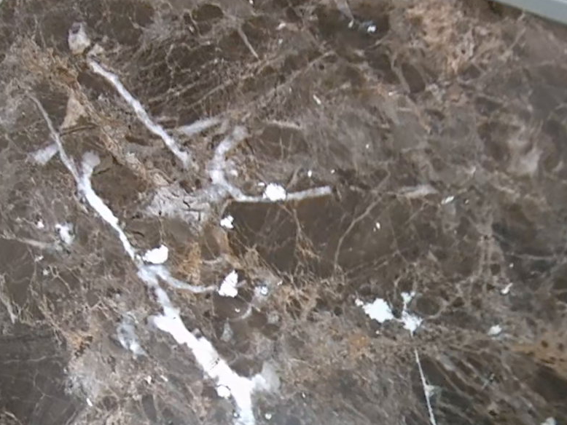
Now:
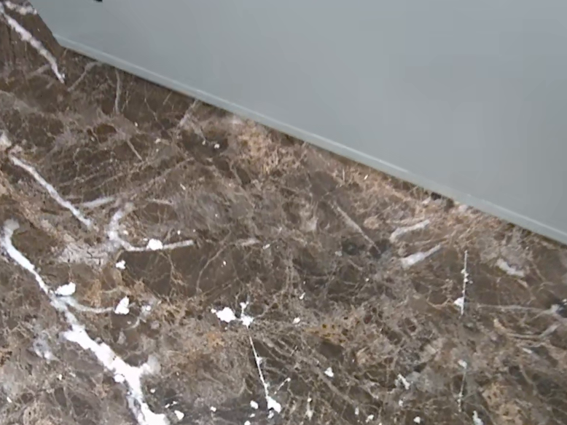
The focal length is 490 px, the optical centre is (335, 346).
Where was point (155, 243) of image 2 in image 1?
[275, 190]
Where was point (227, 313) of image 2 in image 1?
[380, 308]
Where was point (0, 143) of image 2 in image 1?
[77, 42]
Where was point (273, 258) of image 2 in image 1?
[459, 221]
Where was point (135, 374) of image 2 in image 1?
[245, 388]
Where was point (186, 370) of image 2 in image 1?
[316, 392]
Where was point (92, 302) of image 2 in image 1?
[189, 276]
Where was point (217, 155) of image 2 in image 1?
[371, 44]
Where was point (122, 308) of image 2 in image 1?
[229, 288]
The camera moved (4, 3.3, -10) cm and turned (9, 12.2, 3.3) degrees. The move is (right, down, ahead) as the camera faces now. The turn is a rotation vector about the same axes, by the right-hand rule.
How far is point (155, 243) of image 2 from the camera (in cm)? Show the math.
Same point in image 1: (275, 190)
Lens distortion: small, but non-square pixels can throw off triangulation
Depth by eye ≈ 29.3 cm
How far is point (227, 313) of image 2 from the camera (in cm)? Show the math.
Same point in image 1: (380, 308)
Lens distortion: small
Without the rotation = (380, 308) rotated by (-9, -12.2, -3.3) degrees = (275, 386)
Disparity in y = 386 - 313 = 73 px
Pixels from centre = 386 - 346 = 40 px
Depth = (focal length · move down - pixels from centre · move ahead) / disparity = (490 · 3.3 - 40 · (-10)) / 73 = (1617 - (-400)) / 73 = 2017 / 73 = 27.6 cm
